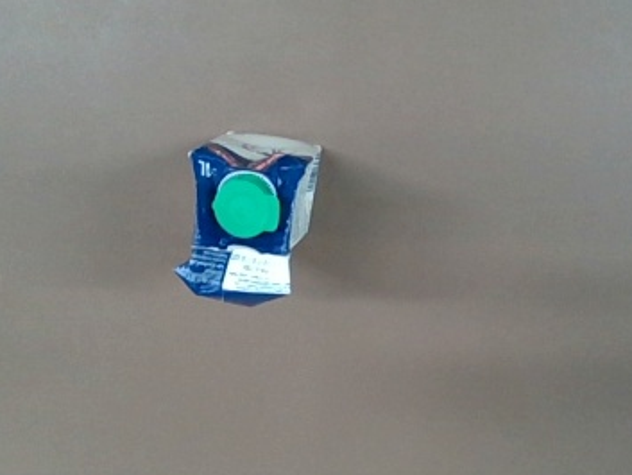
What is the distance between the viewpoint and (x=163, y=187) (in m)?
0.552

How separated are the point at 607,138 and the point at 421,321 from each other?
204mm

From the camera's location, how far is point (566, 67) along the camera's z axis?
0.527 meters

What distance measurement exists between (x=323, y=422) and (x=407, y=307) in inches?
4.81

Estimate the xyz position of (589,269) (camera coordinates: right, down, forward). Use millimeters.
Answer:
(220, 26, 554)

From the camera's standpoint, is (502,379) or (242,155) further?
(502,379)

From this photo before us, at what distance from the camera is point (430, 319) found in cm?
56.5

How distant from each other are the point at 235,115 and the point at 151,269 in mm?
142

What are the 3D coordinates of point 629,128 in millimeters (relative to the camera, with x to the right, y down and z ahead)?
(242, -84, 534)

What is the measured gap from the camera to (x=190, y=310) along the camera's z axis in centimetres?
56.9

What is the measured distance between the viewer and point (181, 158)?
1.795 feet

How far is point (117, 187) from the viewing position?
0.553m

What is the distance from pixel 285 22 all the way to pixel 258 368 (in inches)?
10.90

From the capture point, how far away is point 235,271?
1.194 feet

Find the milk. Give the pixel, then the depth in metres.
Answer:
(246,224), 0.360 metres

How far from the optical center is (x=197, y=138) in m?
0.544

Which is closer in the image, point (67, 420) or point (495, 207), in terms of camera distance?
point (495, 207)
